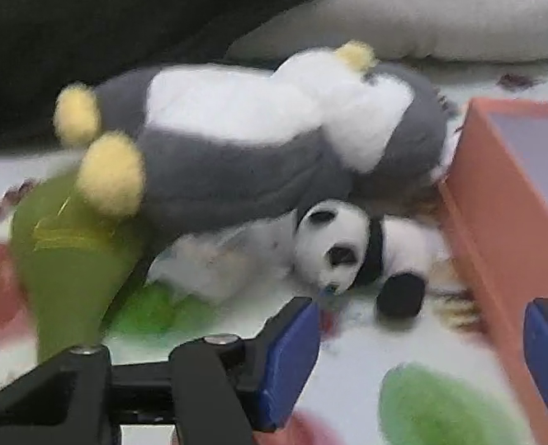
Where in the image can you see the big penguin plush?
(267, 138)

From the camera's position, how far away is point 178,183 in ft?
1.292

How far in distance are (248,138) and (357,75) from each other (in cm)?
12.4

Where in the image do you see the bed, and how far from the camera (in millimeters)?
(342, 393), 390 millimeters

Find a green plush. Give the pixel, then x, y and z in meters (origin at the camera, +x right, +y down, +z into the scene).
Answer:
(73, 265), at (-0.130, 0.029, 0.384)

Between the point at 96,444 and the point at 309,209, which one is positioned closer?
the point at 96,444

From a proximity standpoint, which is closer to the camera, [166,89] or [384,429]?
[384,429]

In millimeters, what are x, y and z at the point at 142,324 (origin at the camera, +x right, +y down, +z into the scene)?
(-92, 69, 414)

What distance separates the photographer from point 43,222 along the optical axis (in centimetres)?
40.1

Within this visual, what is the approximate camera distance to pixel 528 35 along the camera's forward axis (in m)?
0.723

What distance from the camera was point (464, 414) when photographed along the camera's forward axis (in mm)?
381

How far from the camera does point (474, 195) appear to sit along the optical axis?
467mm

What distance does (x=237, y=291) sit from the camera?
0.439 meters

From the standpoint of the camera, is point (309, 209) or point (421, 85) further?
point (421, 85)

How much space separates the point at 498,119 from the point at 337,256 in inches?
7.45

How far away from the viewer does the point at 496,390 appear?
39.7 cm

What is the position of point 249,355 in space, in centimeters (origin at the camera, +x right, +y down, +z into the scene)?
(-0.5, 2.4, 11.1)

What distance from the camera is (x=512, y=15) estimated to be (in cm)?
70.0

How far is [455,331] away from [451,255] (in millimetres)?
87

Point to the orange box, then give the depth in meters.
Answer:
(507, 253), 0.412 meters

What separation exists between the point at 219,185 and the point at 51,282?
12.8 centimetres
